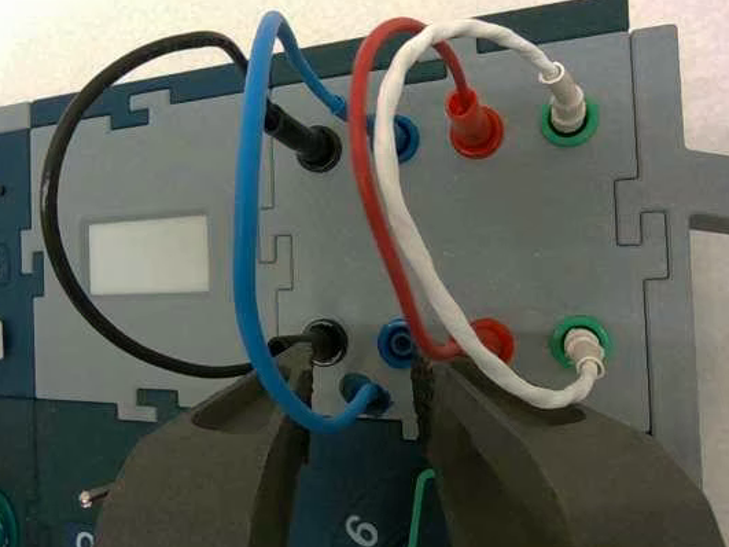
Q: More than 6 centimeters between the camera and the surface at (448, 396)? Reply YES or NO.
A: YES
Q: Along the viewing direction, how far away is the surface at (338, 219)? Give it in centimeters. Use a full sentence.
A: From the viewpoint of this photo, the surface at (338, 219) is 16.9 centimeters away.
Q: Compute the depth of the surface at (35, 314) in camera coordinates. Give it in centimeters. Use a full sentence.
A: The z-distance from the camera to the surface at (35, 314) is 20.5 centimeters.
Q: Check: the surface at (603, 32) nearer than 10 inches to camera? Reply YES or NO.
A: YES
